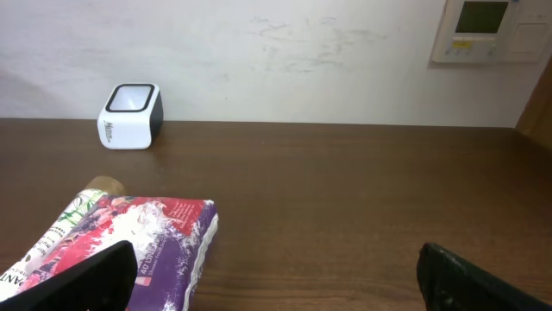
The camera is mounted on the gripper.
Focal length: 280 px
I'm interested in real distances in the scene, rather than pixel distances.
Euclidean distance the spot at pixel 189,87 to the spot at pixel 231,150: 18.7 cm
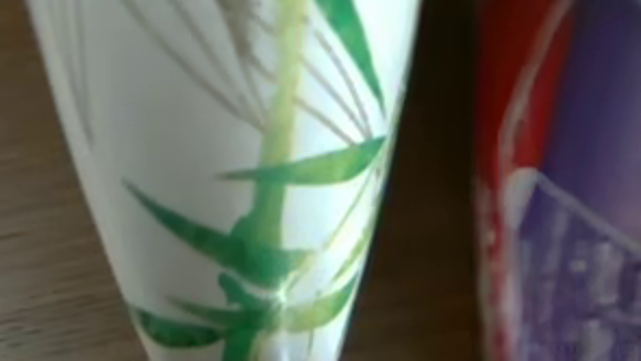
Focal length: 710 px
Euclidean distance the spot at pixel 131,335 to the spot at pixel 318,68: 9.7 cm
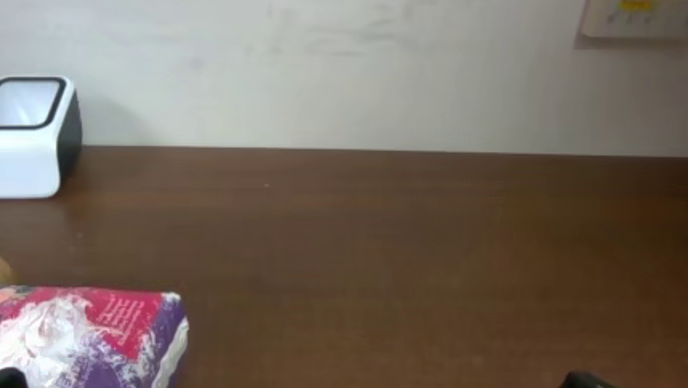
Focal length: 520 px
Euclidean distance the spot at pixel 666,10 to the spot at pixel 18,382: 70.3 cm
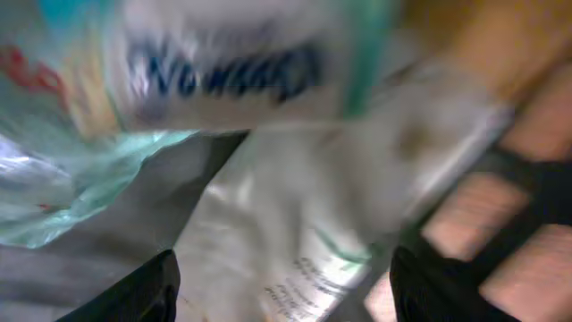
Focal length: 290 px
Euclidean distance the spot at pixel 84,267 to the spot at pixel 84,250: 1.0 cm
